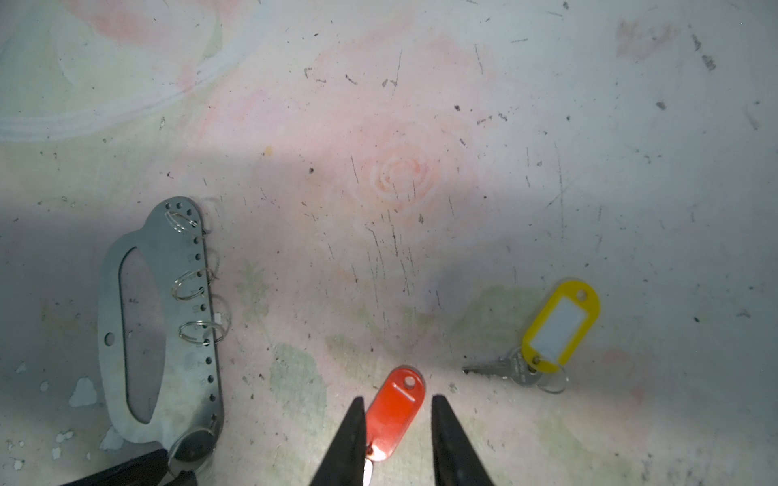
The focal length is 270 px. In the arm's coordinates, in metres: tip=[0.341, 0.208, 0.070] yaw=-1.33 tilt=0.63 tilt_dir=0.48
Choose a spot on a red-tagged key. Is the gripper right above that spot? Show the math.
Red-tagged key: pixel (398, 400)
Spot straight below the gripper: (410, 369)
Offset right in the image ≈ -0.007 m
Offset up in the image ≈ -0.015 m
Image right, in the arm's axes = (cos(yaw), sin(yaw)) = (cos(-1.33), sin(-1.33)) = (0.238, -0.971)
Image up, in the arm's axes = (-sin(yaw), cos(yaw)) = (0.971, 0.238)
Move = offset right × image right + offset up × image up = -0.007 × (0.238, -0.971) + (-0.015) × (0.971, 0.238) = (-0.016, 0.003) m
Target = tip + move = (0.341, 0.208) + (-0.016, 0.003) = (0.325, 0.211) m
Length of the move = √((-0.016)² + 0.003²) = 0.016 m
Lined up (within 0.02 m)? 0.016 < 0.02, so yes
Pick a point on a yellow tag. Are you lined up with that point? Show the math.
Yellow tag: pixel (568, 314)
Spot straight below the gripper: (410, 369)
Offset right in the image ≈ 0.082 m
Offset up in the image ≈ 0.027 m
Image right, in the arm's axes = (cos(yaw), sin(yaw)) = (cos(-1.33), sin(-1.33)) = (0.238, -0.971)
Image up, in the arm's axes = (-sin(yaw), cos(yaw)) = (0.971, 0.238)
Move = offset right × image right + offset up × image up = 0.082 × (0.238, -0.971) + 0.027 × (0.971, 0.238) = (0.046, -0.073) m
Target = tip + move = (0.341, 0.208) + (0.046, -0.073) = (0.387, 0.135) m
Length of the move = √(0.046² + (-0.073)²) = 0.086 m
Lined up (within 0.02 m)? 0.086 ≥ 0.02, so no
